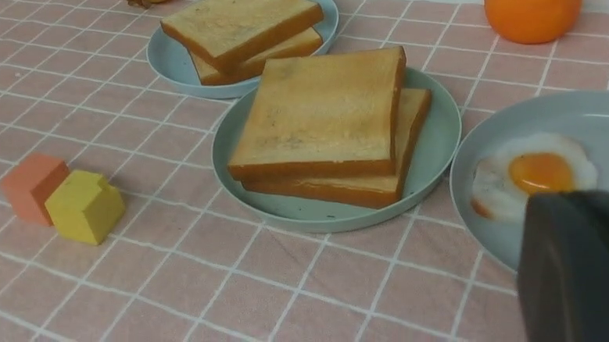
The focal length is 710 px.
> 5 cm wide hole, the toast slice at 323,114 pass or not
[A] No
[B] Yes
A
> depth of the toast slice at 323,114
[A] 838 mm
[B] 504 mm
B
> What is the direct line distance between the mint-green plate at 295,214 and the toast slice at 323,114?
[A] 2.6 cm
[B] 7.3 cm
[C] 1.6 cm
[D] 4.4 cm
B
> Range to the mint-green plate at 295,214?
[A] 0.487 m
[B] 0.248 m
A
